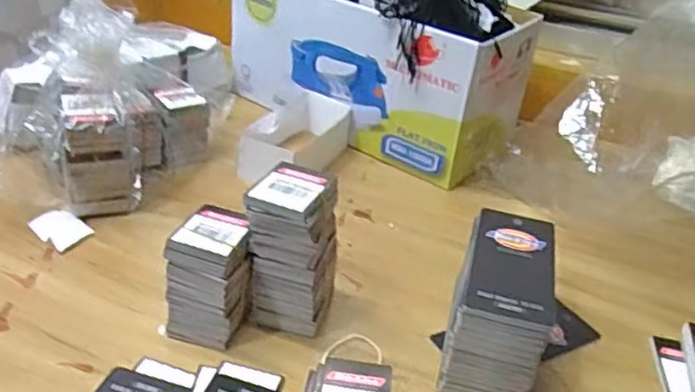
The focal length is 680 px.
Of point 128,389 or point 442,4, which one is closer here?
point 128,389

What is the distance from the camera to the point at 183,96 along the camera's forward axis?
58.8 cm

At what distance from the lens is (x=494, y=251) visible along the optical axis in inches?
16.52

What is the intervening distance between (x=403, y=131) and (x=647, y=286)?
0.234 m

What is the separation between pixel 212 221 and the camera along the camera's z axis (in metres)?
0.413

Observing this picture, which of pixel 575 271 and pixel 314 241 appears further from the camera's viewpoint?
pixel 575 271

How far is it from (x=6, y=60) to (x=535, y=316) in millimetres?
509

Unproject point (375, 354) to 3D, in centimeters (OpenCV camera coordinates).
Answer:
(1.7, 9.7, 41.9)

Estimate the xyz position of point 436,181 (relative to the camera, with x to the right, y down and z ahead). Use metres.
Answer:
(0.079, -0.013, 0.604)

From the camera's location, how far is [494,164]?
614 mm

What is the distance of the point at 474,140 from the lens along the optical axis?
59.8 cm

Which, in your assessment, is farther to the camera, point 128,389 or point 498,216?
point 498,216

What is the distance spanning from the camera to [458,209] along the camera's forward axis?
56.8cm

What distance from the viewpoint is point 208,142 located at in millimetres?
593

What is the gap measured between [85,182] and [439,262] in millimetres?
264

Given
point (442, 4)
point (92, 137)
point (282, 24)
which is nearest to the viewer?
point (92, 137)

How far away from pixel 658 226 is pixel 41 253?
488 mm

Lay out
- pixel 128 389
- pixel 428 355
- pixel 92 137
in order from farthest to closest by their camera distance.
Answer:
pixel 92 137
pixel 428 355
pixel 128 389

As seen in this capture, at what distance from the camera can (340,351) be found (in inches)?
16.48

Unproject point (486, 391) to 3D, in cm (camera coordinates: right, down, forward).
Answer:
(8.0, 11.2, 38.9)

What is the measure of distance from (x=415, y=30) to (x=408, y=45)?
1.4cm

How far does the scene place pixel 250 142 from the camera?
0.561 metres

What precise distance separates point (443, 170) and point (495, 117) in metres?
0.069
